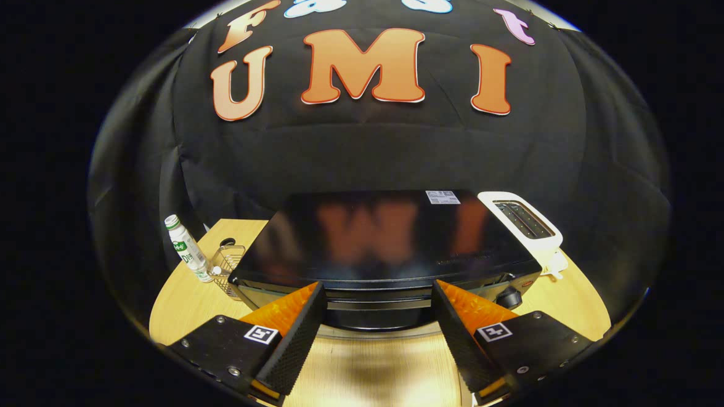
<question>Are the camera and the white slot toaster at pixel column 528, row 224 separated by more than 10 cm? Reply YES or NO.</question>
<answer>YES</answer>
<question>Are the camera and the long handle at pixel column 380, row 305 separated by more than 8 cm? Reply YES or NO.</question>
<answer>YES</answer>
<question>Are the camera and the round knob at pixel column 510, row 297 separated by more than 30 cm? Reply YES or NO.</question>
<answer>NO</answer>
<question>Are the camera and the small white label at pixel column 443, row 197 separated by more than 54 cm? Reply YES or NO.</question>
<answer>NO</answer>
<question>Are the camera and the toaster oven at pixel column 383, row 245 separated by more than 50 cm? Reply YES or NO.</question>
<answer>NO</answer>
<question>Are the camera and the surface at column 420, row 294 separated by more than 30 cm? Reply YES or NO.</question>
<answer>NO</answer>
